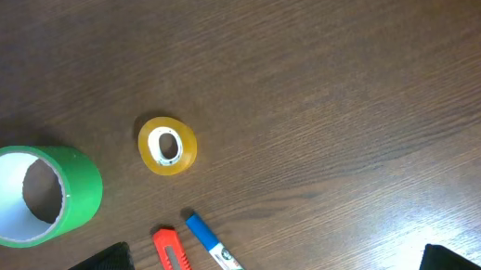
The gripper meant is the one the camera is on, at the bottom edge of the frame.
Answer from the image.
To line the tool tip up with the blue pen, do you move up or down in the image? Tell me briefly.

Move the hand down.

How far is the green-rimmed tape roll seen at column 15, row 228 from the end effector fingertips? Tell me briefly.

30.8 centimeters away.

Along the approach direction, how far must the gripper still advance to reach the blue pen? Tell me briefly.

The blue pen is 15.4 centimeters ahead.

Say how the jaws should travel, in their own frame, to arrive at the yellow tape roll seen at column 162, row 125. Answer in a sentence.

Shift 11.5 centimeters to the left, 2.9 centimeters down and 20.1 centimeters forward.

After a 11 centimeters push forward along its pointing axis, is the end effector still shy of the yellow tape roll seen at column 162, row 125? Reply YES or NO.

YES

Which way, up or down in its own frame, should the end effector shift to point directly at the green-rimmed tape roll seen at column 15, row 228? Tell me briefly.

Move the gripper down.

